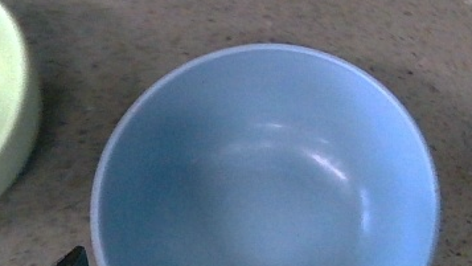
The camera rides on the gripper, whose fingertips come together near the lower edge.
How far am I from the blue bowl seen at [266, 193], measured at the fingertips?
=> 15.7 centimeters
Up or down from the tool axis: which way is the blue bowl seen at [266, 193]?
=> down
